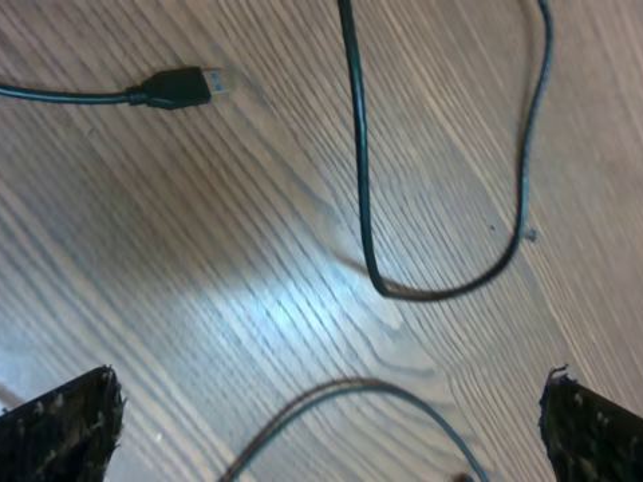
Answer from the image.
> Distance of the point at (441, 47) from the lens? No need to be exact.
25 centimetres.
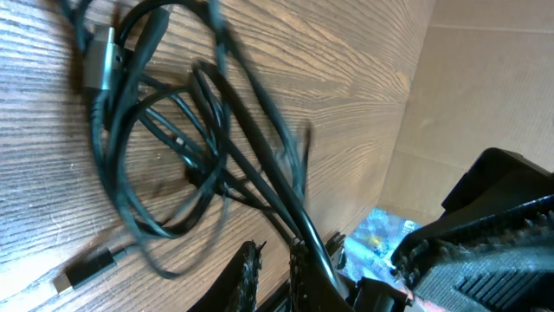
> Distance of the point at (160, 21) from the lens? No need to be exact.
15 centimetres.
